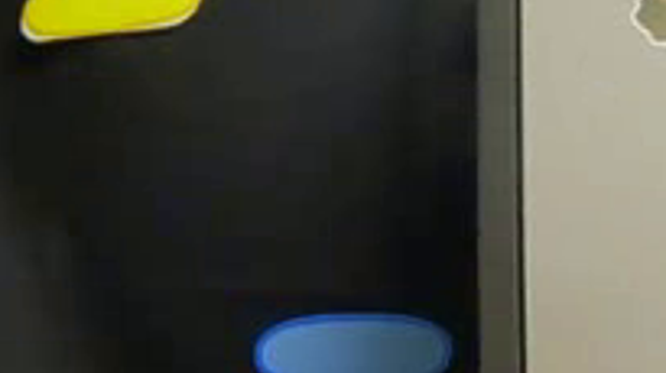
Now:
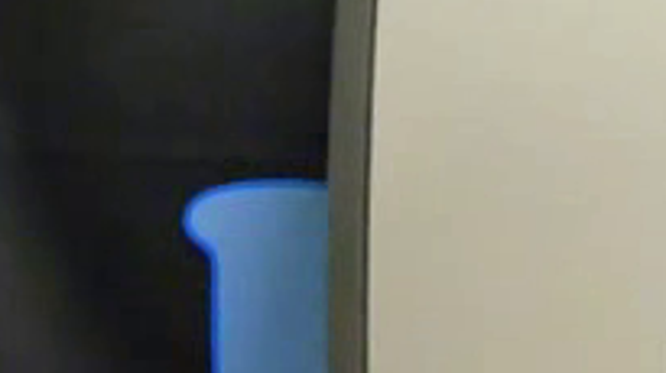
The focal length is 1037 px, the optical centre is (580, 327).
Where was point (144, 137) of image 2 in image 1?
[208, 269]
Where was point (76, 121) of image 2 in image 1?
[134, 246]
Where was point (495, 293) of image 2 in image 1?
out of view
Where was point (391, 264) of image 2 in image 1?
out of view
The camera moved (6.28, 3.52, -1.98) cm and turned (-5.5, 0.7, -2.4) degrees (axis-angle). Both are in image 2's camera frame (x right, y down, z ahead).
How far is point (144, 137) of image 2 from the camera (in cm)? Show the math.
In image 1: (208, 269)
Lens distortion: too large to triangulate
Depth by eye ≈ 83.6 cm
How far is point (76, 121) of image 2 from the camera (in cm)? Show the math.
In image 1: (134, 246)
Lens distortion: too large to triangulate
Depth by eye ≈ 83.1 cm
